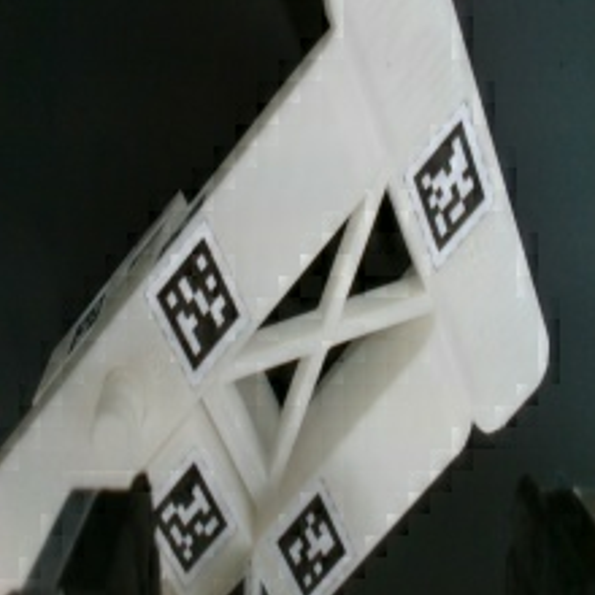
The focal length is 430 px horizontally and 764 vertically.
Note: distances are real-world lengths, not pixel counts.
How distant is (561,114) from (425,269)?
14.3 cm

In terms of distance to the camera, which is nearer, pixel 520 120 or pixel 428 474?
pixel 428 474

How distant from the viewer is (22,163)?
23.2cm

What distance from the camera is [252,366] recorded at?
155 millimetres

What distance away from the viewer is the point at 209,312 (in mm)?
149

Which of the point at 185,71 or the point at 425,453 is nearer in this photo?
the point at 425,453

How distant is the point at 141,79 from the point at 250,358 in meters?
0.125

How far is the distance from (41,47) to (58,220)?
0.051 m

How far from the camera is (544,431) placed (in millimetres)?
279

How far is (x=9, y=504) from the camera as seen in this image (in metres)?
0.157

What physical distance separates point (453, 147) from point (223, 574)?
12.7cm

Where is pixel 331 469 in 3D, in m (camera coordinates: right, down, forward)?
(0.013, 0.037, 0.165)

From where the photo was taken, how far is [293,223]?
5.74 inches

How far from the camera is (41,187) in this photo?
235 millimetres

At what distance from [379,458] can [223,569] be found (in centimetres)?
6.7

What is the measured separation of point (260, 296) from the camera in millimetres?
150

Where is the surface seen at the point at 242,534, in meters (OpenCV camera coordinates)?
(-0.022, 0.052, 0.168)

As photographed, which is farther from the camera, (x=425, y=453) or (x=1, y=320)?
(x=1, y=320)

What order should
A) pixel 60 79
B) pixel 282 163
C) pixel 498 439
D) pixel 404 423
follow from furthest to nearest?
pixel 498 439 > pixel 60 79 > pixel 404 423 > pixel 282 163

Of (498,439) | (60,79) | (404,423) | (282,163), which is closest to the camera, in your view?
(282,163)

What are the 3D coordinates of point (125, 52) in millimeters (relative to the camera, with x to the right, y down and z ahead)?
(-89, -72, 225)

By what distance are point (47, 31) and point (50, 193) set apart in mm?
48

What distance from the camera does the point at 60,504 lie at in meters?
0.157
